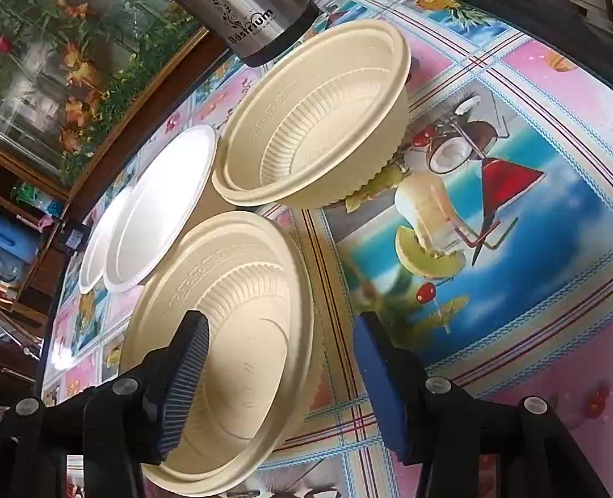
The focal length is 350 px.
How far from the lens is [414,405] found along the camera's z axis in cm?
7.5

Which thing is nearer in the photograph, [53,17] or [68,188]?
[53,17]

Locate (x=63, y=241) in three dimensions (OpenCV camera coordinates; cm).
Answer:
(-47.6, -0.9, 56.7)

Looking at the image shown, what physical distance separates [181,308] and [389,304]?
13.3 cm

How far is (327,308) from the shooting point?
0.174 metres

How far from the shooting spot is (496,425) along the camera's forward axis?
0.225 feet

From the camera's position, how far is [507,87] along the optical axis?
0.505 ft

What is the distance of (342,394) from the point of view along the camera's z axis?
146 millimetres

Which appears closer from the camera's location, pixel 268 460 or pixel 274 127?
pixel 268 460

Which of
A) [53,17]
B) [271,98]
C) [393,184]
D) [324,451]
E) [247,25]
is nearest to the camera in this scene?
[324,451]

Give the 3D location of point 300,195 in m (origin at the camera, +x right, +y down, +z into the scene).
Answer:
(-0.003, -0.026, 0.168)

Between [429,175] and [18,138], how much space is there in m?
1.701

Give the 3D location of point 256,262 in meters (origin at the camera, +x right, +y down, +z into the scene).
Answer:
(-0.028, 0.008, 0.197)

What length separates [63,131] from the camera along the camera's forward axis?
115.5 centimetres

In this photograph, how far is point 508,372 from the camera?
10.6 centimetres

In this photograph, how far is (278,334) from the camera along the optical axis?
187 millimetres

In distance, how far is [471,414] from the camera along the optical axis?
2.71 inches

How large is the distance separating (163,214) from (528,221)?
28.7cm

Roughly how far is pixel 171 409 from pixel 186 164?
0.243m

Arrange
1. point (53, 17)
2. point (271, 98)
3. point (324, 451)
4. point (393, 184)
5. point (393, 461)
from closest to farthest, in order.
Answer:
point (393, 461)
point (324, 451)
point (393, 184)
point (271, 98)
point (53, 17)

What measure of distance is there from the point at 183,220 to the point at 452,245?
14.7cm
